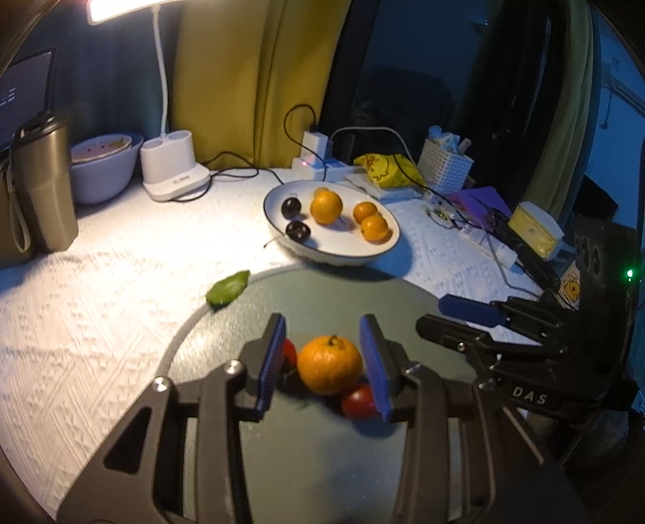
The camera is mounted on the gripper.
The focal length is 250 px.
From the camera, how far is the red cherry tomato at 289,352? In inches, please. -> 6.1
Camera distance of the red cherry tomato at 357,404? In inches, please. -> 5.5
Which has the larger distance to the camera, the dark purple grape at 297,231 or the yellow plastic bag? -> yellow plastic bag
